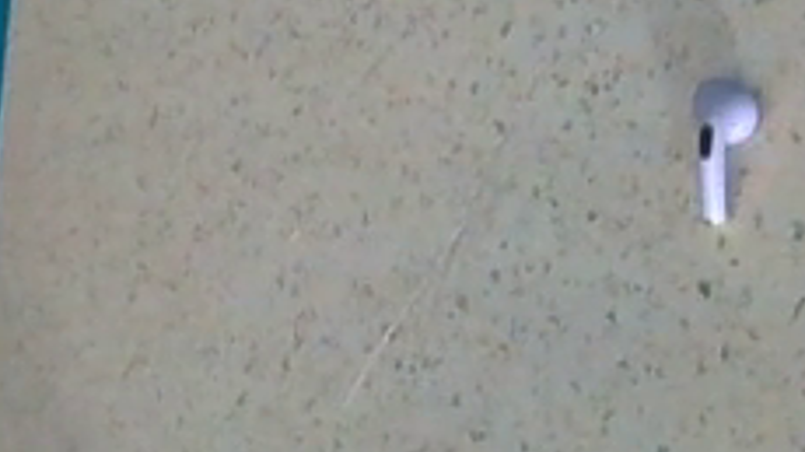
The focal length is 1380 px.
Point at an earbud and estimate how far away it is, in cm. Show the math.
Position in the image: (722, 99)
Endpoints: (726, 82), (726, 222)
Size in pixels = 222 - 82 = 140 px
Real size ≈ 3.3 cm
Depth = focal length × real size / size in pixels = 1380 × 3.3 / 140 = 32.5 cm
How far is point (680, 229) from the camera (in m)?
0.328
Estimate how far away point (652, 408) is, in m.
0.331
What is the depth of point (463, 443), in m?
0.381
